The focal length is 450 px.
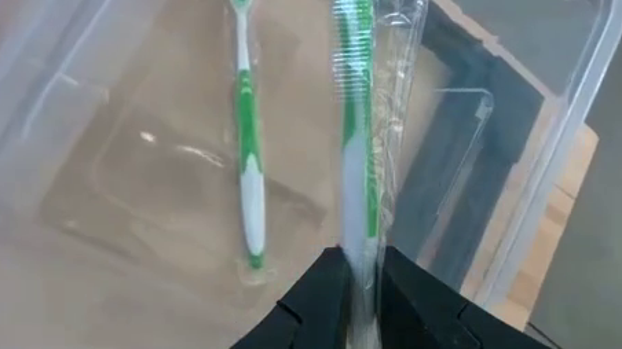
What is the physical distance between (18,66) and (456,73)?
0.282 meters

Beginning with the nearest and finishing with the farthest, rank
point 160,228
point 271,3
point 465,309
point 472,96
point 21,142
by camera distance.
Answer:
point 465,309 < point 21,142 < point 160,228 < point 271,3 < point 472,96

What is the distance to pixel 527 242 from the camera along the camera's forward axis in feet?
1.255

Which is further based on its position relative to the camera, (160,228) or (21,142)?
(160,228)

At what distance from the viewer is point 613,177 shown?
1.702 m

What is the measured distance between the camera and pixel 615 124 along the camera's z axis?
1692 mm

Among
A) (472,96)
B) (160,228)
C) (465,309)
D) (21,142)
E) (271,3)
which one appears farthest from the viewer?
(472,96)

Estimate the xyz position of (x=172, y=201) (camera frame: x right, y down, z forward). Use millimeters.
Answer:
(-80, 16, 262)

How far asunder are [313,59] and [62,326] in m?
0.214

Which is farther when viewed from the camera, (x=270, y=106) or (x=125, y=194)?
(x=270, y=106)

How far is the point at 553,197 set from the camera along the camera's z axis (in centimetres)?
40.5

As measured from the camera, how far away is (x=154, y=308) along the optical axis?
0.260 metres

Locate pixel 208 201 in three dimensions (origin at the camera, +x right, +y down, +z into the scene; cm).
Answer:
(-6.1, 1.6, 27.1)

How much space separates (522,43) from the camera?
35.9 centimetres

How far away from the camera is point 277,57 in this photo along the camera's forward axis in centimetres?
28.4

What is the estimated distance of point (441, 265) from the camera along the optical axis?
342mm

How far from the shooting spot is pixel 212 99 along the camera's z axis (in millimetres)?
269

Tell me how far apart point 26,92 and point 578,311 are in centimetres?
192.9

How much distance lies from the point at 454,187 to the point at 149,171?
8.83 inches

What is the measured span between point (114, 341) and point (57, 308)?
0.118ft

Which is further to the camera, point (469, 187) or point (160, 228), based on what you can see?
point (469, 187)

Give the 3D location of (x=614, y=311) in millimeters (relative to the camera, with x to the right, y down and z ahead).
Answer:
(1242, 559, 1751)

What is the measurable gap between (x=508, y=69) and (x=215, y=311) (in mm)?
286
